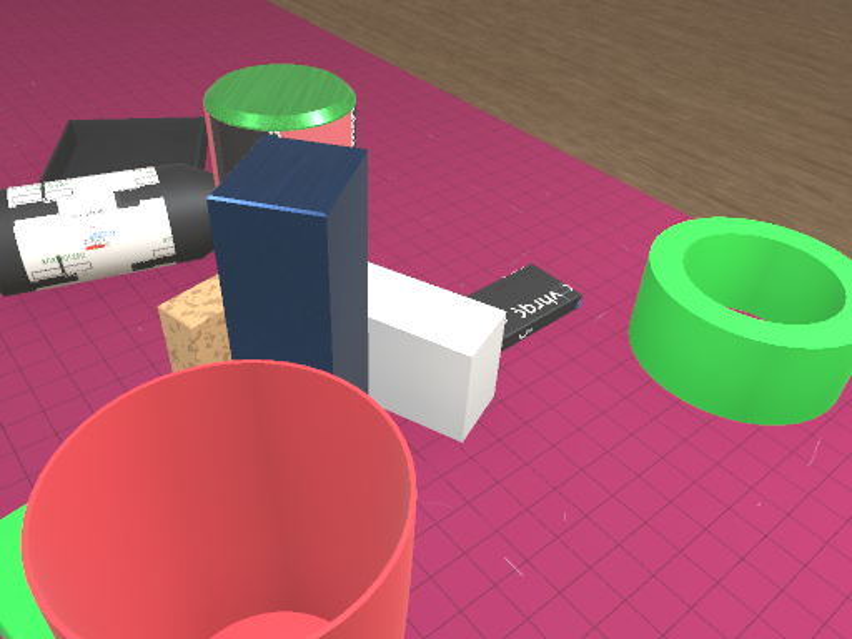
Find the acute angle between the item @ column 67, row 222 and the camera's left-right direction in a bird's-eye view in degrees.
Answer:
24°
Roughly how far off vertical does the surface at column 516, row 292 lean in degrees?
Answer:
90°
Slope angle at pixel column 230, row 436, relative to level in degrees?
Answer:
89°
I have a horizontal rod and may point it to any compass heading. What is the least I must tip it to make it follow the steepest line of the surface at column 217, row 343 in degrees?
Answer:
90°
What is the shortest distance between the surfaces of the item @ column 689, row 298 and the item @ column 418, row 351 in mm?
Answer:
81 mm
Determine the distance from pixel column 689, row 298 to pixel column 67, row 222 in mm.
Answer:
306 mm
